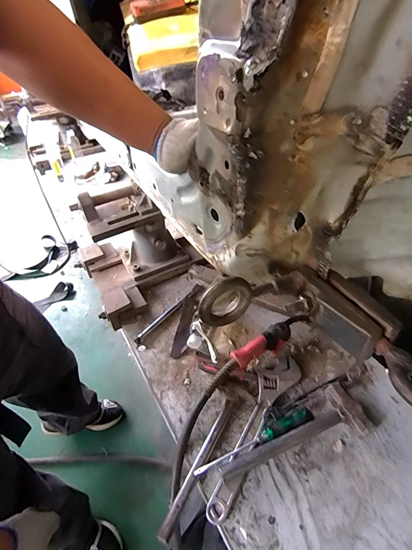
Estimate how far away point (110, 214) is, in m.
0.77
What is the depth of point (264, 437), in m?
0.60
